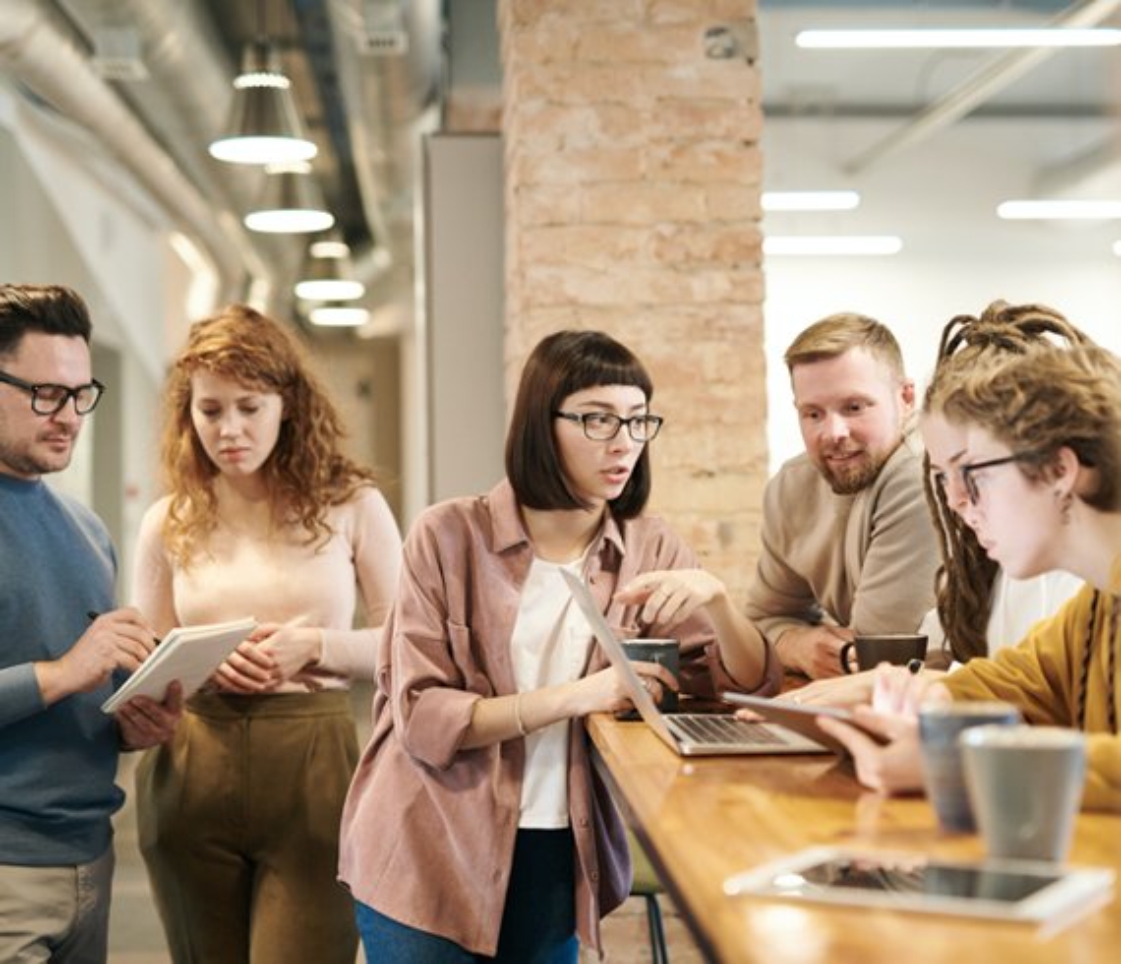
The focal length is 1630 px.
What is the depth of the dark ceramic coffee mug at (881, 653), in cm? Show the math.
Edges: (839, 655), (927, 650)
True span ≈ 12.6 cm
Span in pixels = √((927 − 839)² + (655 − 650)²) = 88 px
Distance = focal length × true span / span in pixels = 1630 × 12.6 / 88 = 233.4 cm
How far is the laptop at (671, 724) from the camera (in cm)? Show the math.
Edges: (562, 570), (822, 753)
True span ≈ 42.1 cm
Span in pixels = √((822 − 562)² + (753 − 570)²) = 318 px
Distance = focal length × true span / span in pixels = 1630 × 42.1 / 318 = 215.8 cm
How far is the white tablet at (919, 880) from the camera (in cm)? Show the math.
Edges: (750, 872), (1102, 897)
True span ≈ 26.9 cm
Span in pixels = √((1102 − 750)² + (897 − 872)²) = 353 px
Distance = focal length × true span / span in pixels = 1630 × 26.9 / 353 = 124.2 cm
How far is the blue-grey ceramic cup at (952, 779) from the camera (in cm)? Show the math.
Edges: (969, 702), (969, 833)
True span ≈ 11.8 cm
Span in pixels = 833 − 702 = 131 px
Distance = focal length × true span / span in pixels = 1630 × 11.8 / 131 = 146.8 cm
